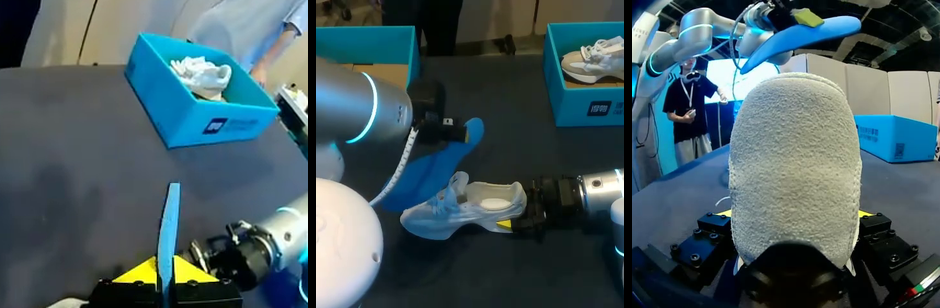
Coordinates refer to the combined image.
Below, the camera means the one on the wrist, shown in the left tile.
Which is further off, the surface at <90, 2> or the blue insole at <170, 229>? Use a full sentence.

Between the surface at <90, 2> and the blue insole at <170, 229>, the one lying at greater depth is the surface at <90, 2>.

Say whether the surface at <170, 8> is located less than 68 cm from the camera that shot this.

no

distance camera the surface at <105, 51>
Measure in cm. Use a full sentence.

In this image, the depth of the surface at <105, 51> is roughly 172.3 cm.

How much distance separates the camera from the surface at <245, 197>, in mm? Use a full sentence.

Relative to the camera, the surface at <245, 197> sits at a depth of 529 mm.

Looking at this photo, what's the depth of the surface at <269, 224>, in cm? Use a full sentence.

The depth of the surface at <269, 224> is 33.4 cm.

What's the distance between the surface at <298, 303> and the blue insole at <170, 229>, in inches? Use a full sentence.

The vector from the surface at <298, 303> to the blue insole at <170, 229> has a length of 15.6 in.

